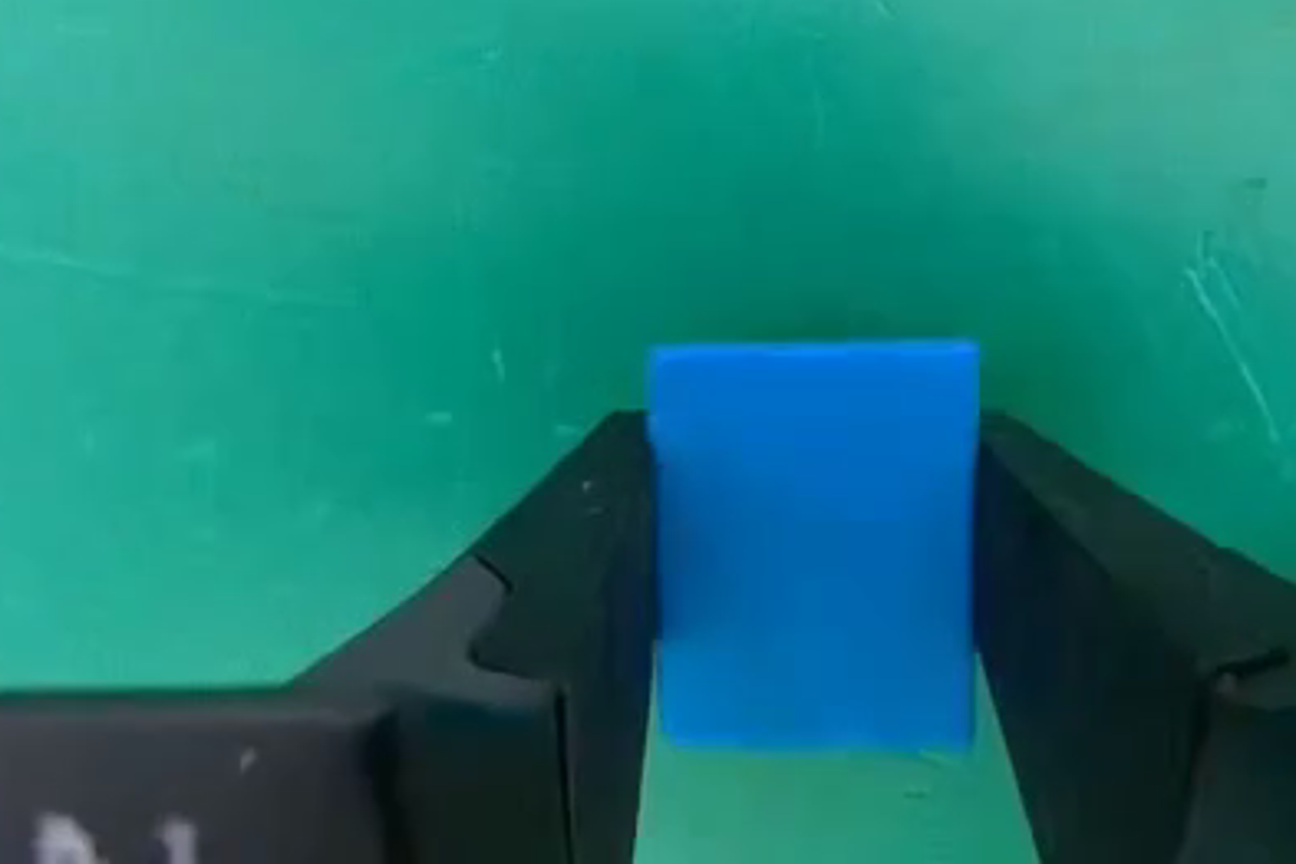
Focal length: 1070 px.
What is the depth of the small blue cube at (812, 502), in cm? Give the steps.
Real span ≈ 3.7 cm
Edges: (812, 344), (812, 750)
Span in the image = 750 - 344 = 406 px
Distance = focal length × real span / span in the image = 1070 × 3.7 / 406 = 9.8 cm
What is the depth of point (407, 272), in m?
0.11
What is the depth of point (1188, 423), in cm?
11.0
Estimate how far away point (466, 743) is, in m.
0.05
